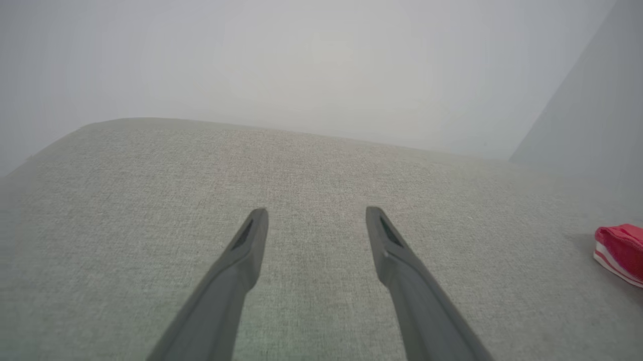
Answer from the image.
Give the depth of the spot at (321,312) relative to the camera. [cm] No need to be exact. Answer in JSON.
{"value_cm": 15}

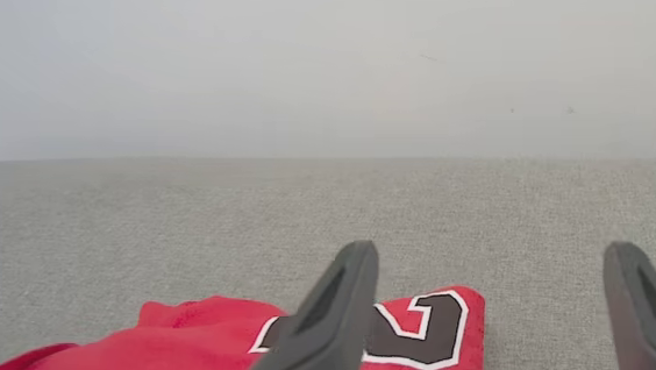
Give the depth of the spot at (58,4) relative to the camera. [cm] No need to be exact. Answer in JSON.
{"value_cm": 74}

